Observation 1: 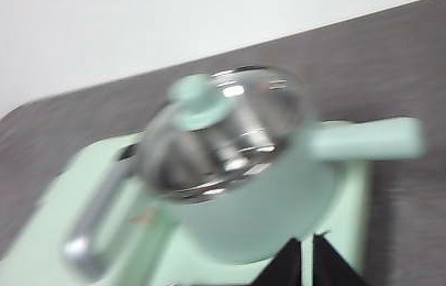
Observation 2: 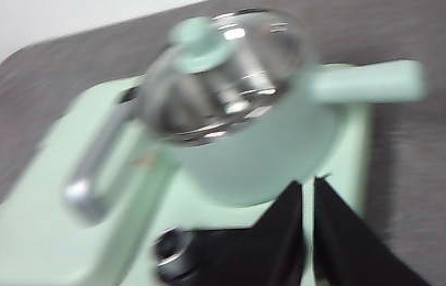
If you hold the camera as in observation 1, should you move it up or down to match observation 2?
down

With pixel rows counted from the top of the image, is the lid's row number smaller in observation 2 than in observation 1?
yes

